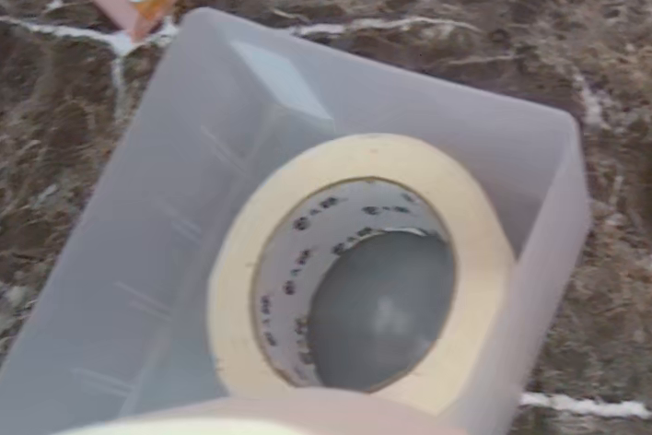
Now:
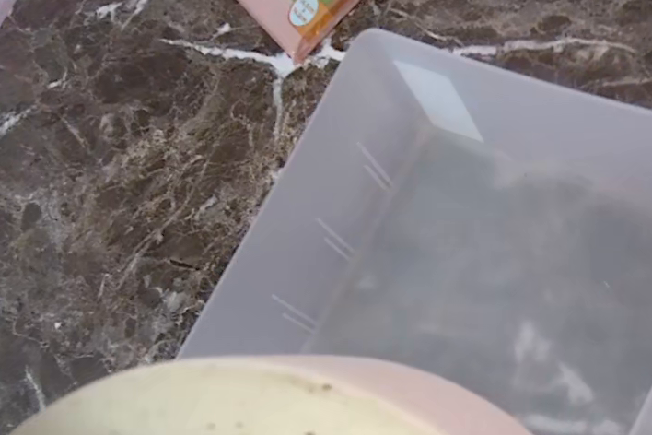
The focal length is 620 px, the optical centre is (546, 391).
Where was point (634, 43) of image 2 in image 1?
[478, 22]
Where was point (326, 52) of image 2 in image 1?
[168, 29]
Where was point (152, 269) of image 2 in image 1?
out of view
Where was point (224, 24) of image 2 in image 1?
out of view
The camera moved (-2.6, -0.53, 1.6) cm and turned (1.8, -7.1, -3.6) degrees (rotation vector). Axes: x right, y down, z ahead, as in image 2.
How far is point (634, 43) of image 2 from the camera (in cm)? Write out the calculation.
Same point in image 1: (478, 22)
Lens distortion: small, but non-square pixels can throw off triangulation
Depth by eye ≈ 28.2 cm
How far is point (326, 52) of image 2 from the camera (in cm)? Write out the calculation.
Same point in image 1: (168, 29)
Lens distortion: small, but non-square pixels can throw off triangulation
Depth by eye ≈ 33.3 cm
